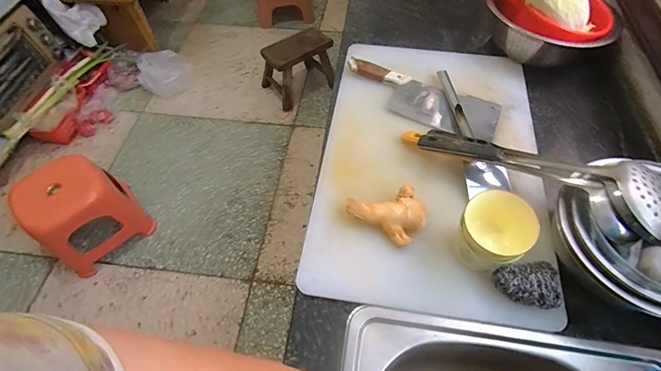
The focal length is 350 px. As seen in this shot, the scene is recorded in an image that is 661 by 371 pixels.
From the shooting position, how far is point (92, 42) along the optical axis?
1743mm

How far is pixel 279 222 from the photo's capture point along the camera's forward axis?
1.430m

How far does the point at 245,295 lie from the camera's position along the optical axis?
1.271 m

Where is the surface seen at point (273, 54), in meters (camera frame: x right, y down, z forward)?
(-0.250, -0.584, 1.560)

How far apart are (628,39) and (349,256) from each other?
685 mm

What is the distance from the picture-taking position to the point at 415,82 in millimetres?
666

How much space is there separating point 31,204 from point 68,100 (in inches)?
26.42

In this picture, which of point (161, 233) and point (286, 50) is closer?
point (161, 233)

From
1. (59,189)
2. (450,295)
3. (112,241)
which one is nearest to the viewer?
(450,295)

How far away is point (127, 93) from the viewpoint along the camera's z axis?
1750mm

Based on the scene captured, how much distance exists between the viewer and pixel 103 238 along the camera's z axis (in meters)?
1.293

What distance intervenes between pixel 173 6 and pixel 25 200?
1.564 meters

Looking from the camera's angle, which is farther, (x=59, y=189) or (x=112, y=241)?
(x=112, y=241)

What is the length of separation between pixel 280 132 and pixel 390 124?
1108mm

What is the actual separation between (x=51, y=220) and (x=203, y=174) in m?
0.539

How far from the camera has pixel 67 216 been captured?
1.166 meters

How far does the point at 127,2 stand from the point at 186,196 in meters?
0.965

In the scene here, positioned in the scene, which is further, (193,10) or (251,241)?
(193,10)

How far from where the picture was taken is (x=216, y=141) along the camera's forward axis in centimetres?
162.7

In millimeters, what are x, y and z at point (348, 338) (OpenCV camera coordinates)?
(24, 197, 451)

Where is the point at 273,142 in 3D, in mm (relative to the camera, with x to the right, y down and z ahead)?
(-264, -199, 1637)

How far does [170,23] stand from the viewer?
76.92 inches

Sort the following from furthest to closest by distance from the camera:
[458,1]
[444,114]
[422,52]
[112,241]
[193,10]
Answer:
[193,10] > [112,241] > [458,1] > [422,52] > [444,114]
